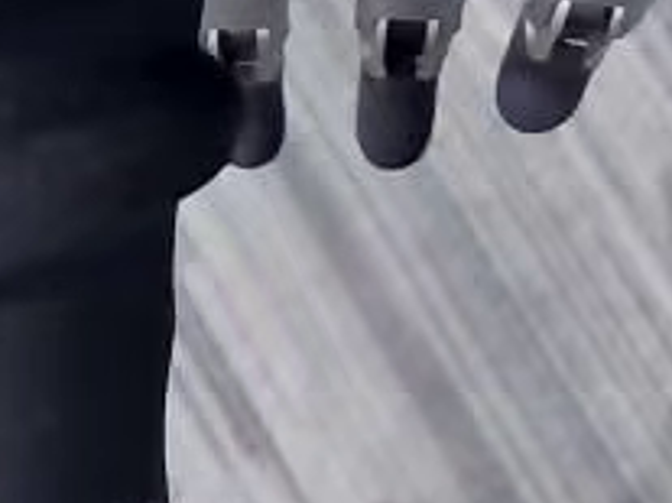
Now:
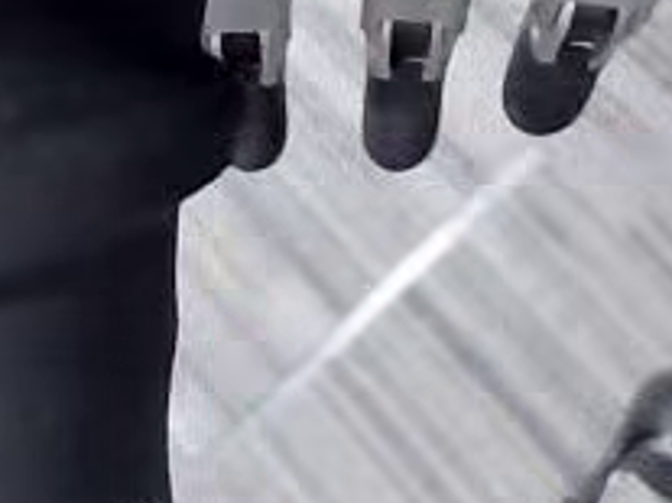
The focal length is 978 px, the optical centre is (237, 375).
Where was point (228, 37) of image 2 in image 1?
on the gripper
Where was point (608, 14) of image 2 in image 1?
on the gripper
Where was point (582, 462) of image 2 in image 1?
out of view
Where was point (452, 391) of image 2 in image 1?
out of view
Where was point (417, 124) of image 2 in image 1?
on the gripper
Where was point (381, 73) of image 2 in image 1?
on the gripper
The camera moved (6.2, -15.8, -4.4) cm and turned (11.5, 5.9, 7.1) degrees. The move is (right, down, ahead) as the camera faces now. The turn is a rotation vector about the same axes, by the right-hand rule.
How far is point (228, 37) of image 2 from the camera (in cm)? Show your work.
Same point in image 1: it moves with the camera, so can't triangulate
Depth ~ 15.0 cm
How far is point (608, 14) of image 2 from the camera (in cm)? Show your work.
Same point in image 1: it moves with the camera, so can't triangulate
Depth ~ 14.9 cm
